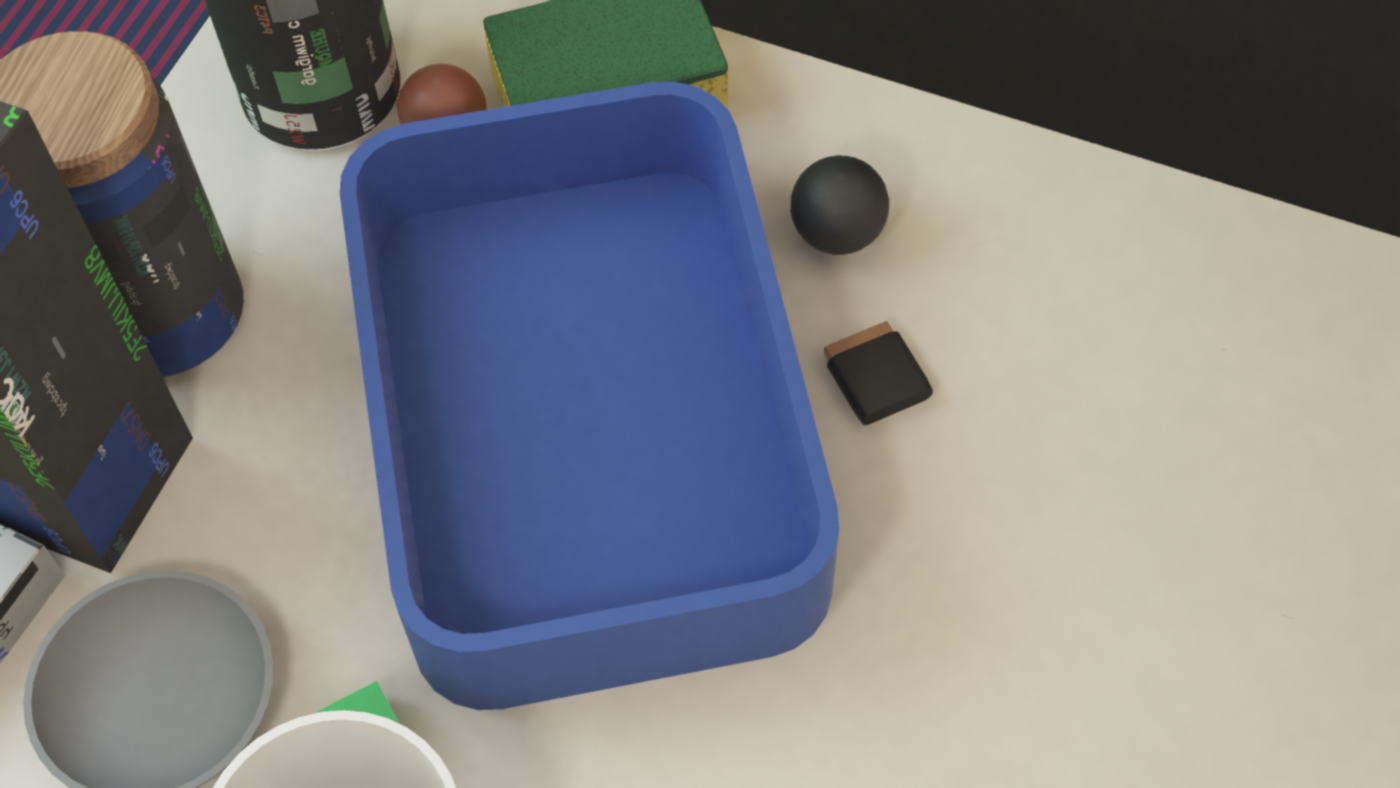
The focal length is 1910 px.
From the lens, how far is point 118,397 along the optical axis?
2.375ft

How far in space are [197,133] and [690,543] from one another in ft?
1.016

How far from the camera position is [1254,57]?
3.758 feet

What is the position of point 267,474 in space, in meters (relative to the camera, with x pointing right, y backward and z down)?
(-0.178, -0.787, 0.033)

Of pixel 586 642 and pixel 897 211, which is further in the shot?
pixel 897 211

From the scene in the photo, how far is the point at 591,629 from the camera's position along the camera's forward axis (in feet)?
2.253

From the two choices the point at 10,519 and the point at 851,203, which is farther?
the point at 851,203

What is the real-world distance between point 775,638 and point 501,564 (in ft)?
0.379

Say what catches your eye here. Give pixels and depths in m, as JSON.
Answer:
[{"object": "ball", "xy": [839, 204], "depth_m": 0.803}, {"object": "jar", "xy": [132, 188], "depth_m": 0.704}]

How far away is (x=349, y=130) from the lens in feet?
2.820

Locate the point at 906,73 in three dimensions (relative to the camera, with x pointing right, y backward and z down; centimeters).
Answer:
(13.9, -128.3, -21.5)

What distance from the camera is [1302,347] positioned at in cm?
81.0

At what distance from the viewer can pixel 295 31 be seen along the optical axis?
797 mm

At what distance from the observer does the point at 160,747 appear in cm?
72.4

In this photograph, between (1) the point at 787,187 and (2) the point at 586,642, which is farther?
(1) the point at 787,187

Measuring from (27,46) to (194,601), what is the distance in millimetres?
219

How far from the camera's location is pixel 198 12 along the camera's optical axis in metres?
1.816

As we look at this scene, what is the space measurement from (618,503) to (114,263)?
217 millimetres
